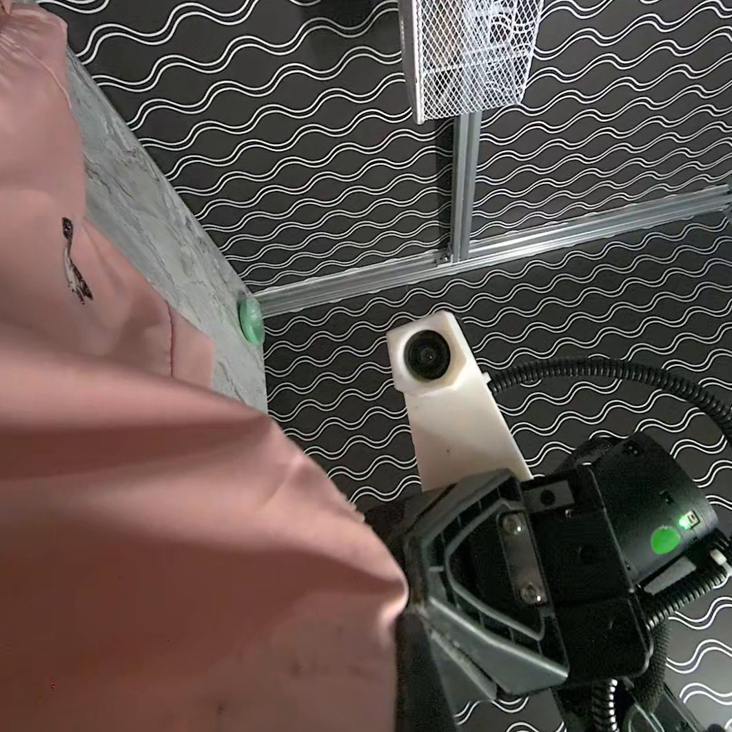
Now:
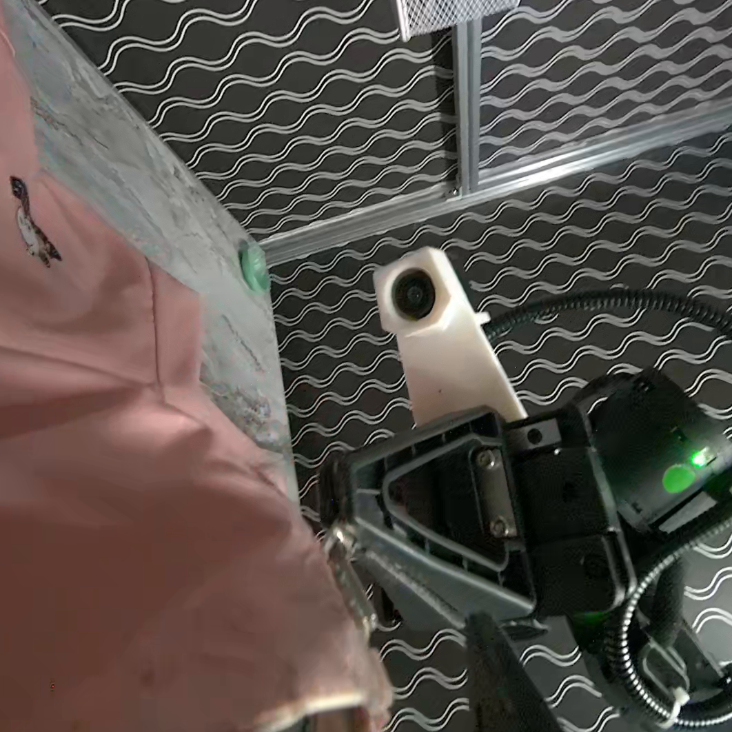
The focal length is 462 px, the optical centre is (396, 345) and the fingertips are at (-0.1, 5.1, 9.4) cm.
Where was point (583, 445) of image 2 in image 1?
[597, 508]
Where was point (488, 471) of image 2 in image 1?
[515, 536]
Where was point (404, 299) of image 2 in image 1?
[416, 359]
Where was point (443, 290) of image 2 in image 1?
[458, 353]
